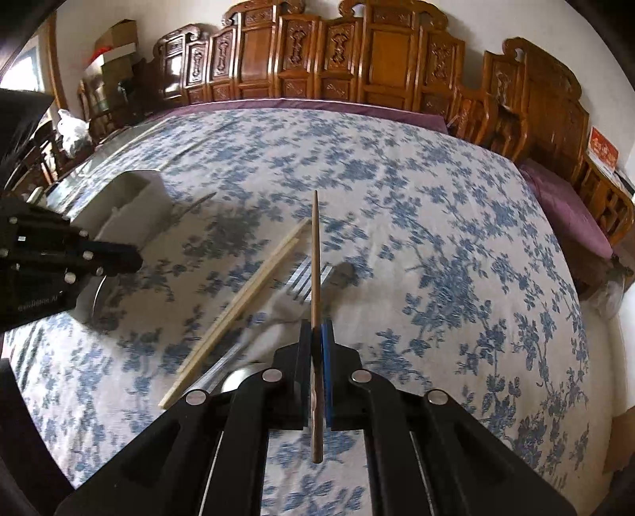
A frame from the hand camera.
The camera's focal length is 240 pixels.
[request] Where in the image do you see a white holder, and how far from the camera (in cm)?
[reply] (135, 206), 21.2 cm
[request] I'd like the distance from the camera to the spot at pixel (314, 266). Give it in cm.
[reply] Roughly 15.8 cm
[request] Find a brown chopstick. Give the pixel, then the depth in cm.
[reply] (316, 254), 16.5 cm
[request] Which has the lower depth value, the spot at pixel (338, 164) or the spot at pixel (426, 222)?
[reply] The spot at pixel (426, 222)
